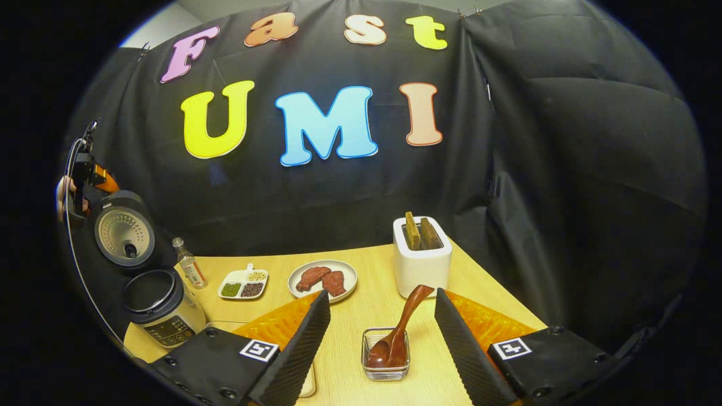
Give me the range from the camera to point (230, 338). In centimeters, please.
6.7 cm.
Give me the range from the camera to point (450, 225). In centimeters, please.
98.9 cm.
Give me the range from the camera to point (366, 126). In centimeters, please.
79.3 cm.
Give me the range from the camera to point (408, 83). In centimeters, please.
77.3 cm.
Give me the range from the camera to point (466, 162). In centimeters, please.
90.3 cm.
Give me the range from the camera to point (243, 132). In centimeters, please.
69.2 cm.
How far off is point (377, 261) from whoever took this picture in centimeters?
71.0 cm.
